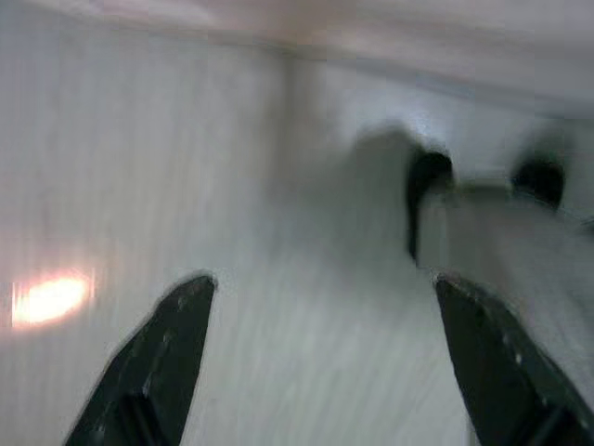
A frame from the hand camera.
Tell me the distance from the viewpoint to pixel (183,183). About 60 cm
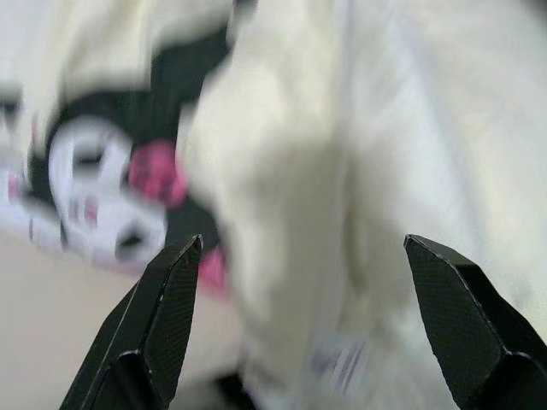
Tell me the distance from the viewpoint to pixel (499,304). About 7 cm
